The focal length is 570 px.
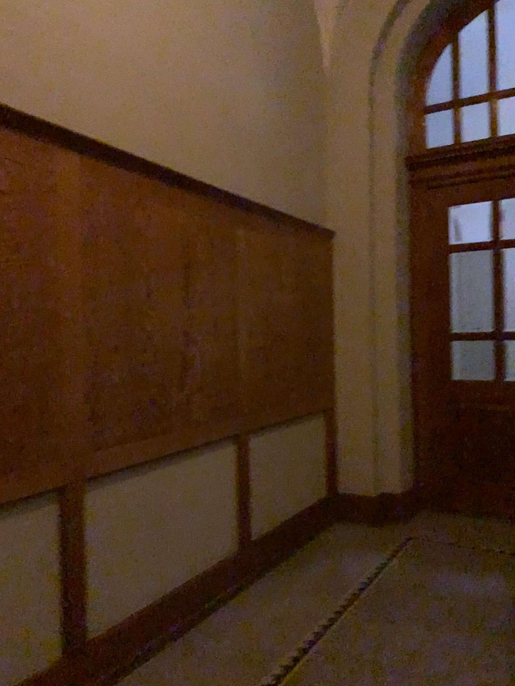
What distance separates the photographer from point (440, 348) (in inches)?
180

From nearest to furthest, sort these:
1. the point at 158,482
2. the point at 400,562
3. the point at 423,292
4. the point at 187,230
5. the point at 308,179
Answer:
1. the point at 158,482
2. the point at 187,230
3. the point at 400,562
4. the point at 308,179
5. the point at 423,292

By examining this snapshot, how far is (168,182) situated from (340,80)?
2254mm

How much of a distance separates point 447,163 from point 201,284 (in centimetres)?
258

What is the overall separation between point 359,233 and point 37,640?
3405mm

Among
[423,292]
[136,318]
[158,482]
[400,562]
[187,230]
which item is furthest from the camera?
[423,292]

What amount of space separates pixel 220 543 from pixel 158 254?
1653 mm

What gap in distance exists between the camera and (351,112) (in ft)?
14.5

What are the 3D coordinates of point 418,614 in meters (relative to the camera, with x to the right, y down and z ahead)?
(0.83, 1.42, 2.92)

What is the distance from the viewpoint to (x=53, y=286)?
2186mm

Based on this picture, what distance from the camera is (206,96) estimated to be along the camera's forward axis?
10.5ft

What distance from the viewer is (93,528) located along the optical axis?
2393 mm

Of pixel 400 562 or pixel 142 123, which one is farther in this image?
pixel 400 562

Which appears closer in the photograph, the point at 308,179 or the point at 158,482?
the point at 158,482

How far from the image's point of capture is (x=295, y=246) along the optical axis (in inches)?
161

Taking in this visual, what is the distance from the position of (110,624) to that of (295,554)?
1.59 m

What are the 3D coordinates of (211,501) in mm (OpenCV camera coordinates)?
(-247, 919, 3164)

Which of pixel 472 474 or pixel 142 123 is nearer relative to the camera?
pixel 142 123

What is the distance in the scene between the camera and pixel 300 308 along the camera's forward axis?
412 cm

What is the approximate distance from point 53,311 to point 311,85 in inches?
120

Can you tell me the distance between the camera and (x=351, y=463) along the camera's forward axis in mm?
4434

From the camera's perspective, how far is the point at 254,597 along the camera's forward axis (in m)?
3.12

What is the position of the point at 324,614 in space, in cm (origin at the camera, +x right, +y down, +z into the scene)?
(35, 143, 293)
